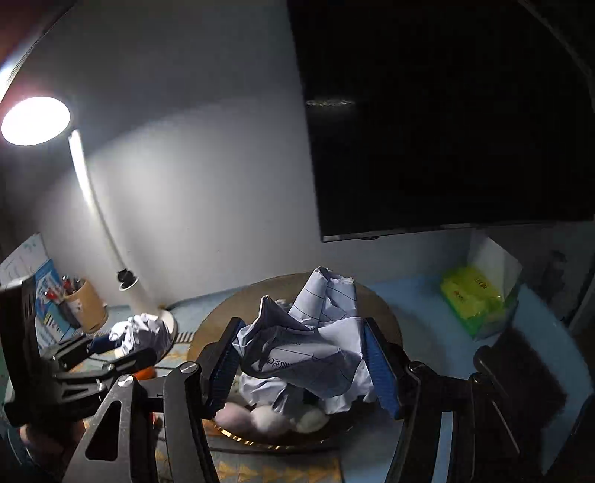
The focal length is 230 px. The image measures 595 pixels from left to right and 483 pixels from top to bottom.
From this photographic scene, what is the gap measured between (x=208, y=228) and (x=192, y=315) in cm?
18.9

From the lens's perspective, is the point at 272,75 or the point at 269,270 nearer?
the point at 272,75

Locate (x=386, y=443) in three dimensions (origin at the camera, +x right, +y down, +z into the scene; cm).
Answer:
(9.9, 20.7, 18.8)

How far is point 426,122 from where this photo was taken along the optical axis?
19.4 cm

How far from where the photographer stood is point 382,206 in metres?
0.25

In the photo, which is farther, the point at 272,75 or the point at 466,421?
the point at 272,75

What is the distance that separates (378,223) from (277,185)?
6.66 inches

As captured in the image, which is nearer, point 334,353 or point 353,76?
point 334,353

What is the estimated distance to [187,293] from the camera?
0.45 metres

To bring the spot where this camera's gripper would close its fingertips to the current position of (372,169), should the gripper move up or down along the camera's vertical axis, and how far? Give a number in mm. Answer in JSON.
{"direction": "up", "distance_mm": 140}

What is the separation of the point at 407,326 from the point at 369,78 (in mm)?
358

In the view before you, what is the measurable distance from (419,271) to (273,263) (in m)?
0.30

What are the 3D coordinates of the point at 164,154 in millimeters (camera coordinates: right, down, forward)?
(-227, -182, 302)

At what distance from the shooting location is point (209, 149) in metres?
0.31

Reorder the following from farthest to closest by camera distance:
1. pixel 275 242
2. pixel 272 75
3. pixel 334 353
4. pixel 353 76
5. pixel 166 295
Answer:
pixel 166 295 → pixel 275 242 → pixel 272 75 → pixel 353 76 → pixel 334 353

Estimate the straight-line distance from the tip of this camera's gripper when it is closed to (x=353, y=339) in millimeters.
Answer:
33

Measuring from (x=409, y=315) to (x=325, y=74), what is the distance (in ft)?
1.24

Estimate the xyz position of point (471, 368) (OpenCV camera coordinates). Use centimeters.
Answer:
(25.2, 15.5, 24.0)

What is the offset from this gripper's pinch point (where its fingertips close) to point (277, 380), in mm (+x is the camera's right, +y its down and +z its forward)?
(-22, 74, 66)

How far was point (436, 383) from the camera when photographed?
0.06 metres

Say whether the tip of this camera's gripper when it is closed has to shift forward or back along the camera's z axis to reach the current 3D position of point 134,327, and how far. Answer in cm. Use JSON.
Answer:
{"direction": "forward", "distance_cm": 3.7}

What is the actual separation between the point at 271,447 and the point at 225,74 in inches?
18.39

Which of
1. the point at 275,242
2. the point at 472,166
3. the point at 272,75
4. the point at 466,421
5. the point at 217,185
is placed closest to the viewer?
the point at 466,421

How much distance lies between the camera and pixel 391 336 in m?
0.25

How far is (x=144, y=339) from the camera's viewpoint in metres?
0.16

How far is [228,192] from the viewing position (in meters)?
0.35

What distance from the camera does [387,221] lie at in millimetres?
263
